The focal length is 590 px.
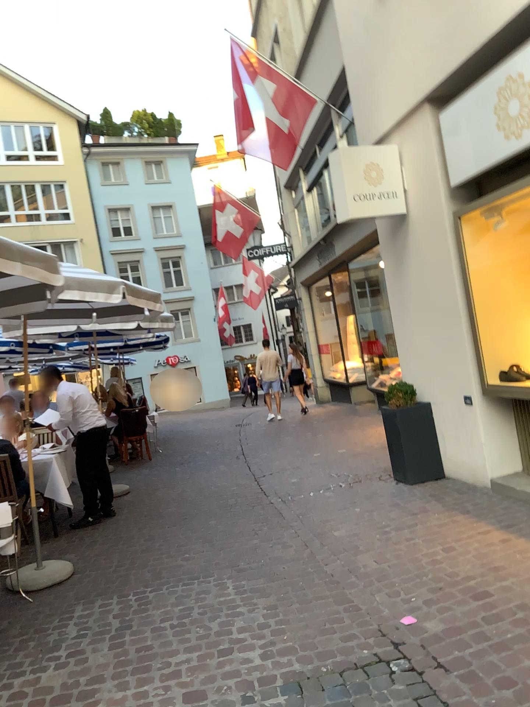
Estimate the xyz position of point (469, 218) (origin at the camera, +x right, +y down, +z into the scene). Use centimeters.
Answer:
(161, -100, 461)

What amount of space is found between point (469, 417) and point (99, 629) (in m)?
3.09

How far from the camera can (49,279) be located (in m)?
2.50

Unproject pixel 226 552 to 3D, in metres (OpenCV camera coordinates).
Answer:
(-0.27, 1.49, 4.27)

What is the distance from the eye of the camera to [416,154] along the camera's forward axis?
4992 millimetres

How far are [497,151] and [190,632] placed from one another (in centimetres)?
347

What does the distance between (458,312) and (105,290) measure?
267 cm

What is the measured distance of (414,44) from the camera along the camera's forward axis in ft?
15.6

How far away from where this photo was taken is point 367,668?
2.56 m

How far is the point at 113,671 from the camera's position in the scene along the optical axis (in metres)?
2.82

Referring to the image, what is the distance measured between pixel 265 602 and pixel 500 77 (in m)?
3.55

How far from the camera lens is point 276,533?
4539 mm

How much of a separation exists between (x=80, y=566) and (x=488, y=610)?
2.95 m

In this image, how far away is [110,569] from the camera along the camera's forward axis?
14.0ft

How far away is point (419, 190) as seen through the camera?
500 centimetres

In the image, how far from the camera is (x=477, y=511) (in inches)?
168

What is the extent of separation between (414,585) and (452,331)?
2.16m

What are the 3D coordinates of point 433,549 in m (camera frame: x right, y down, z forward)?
(1.07, 1.28, 3.71)
